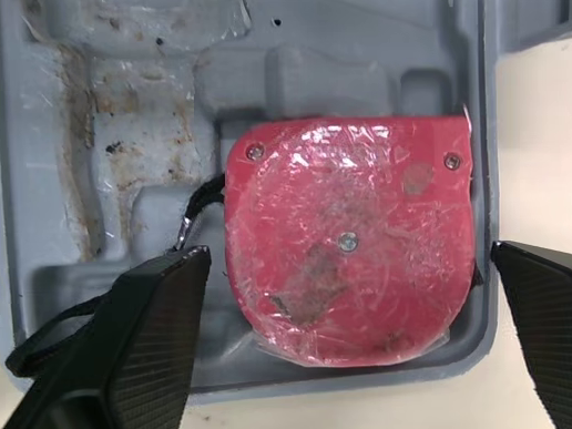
Q: Depth of the spot at pixel column 96, row 234 from the viewer?
1. 2.2 in
2. 4.5 in
A: 2
Q: How far into the scene is the spot at pixel column 312, row 422, counting from the camera?
1. 2.4 in
2. 1.2 in
3. 0.6 in
4. 4.9 in
A: 4
Q: So is the spot at pixel column 61, row 184 further from the camera than 10 in, would you say?
1. No
2. Yes
A: 1
Q: what is distance between the spot at pixel column 312, row 422 and the spot at pixel column 96, row 234
1. 4.9 in
2. 3.1 in
3. 2.0 in
4. 1.3 in
A: 2
Q: I'm checking: the spot at pixel column 159, row 272 further than 5.9 in from the camera?
1. No
2. Yes
A: 1
Q: closest to cam between the spot at pixel column 109, row 324 and the spot at pixel column 53, row 147?
1. the spot at pixel column 53, row 147
2. the spot at pixel column 109, row 324
A: 2
Q: The spot at pixel column 122, row 185 — depth?
1. 2.5 in
2. 4.5 in
A: 2
Q: Please estimate how far the spot at pixel column 53, row 147 lies from the spot at pixel column 109, row 324.
1. 10.8 in
2. 6.7 in
3. 4.1 in
4. 2.5 in
A: 4
